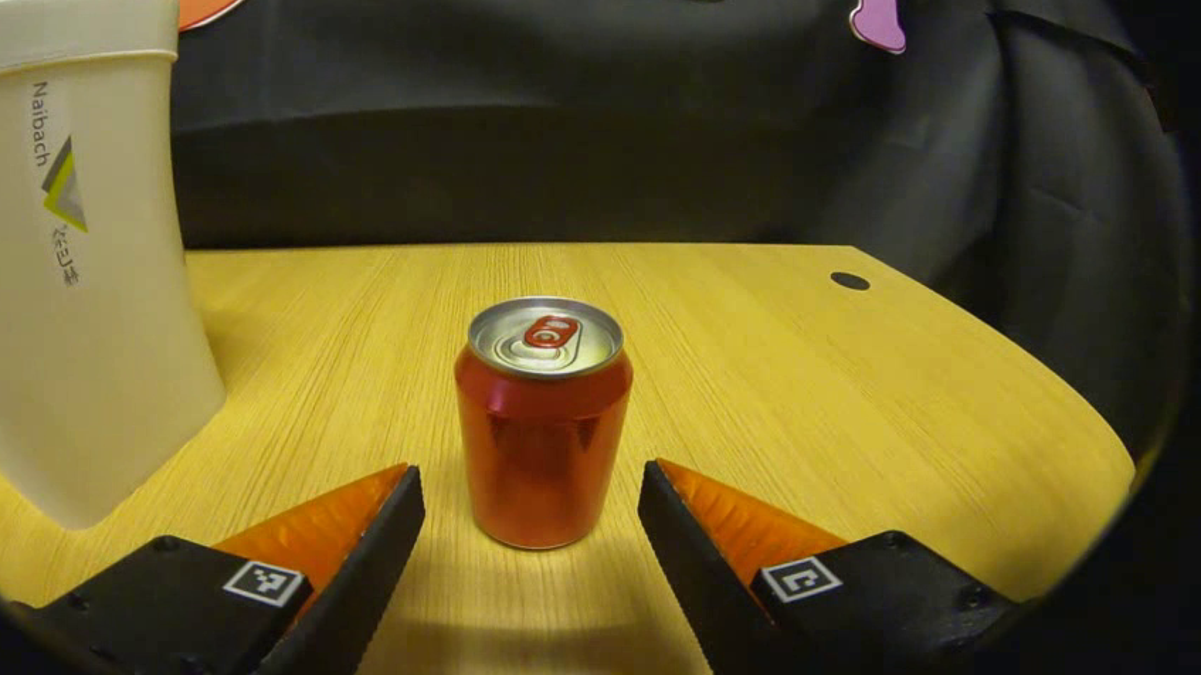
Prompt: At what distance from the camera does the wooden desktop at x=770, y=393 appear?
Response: Approx. 11.4 inches.

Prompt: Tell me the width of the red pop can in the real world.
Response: Approx. 2.2 inches.

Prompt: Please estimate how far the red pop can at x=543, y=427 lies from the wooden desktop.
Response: Approx. 8.9 inches.

